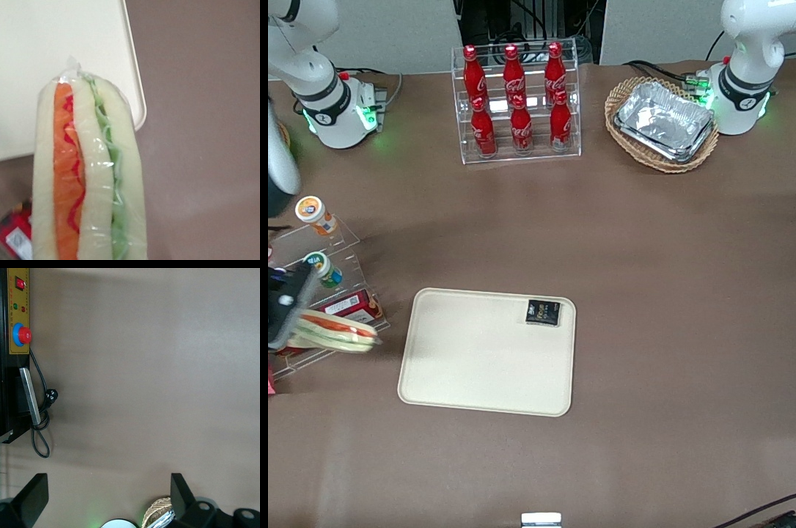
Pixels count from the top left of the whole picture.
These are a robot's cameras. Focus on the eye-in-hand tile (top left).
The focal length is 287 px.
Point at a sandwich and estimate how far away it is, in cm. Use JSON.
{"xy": [87, 203], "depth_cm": 10.7}
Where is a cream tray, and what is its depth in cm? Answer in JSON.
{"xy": [21, 53], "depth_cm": 41.7}
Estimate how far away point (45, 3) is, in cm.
41.5
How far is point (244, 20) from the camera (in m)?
0.435
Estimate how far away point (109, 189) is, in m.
0.110
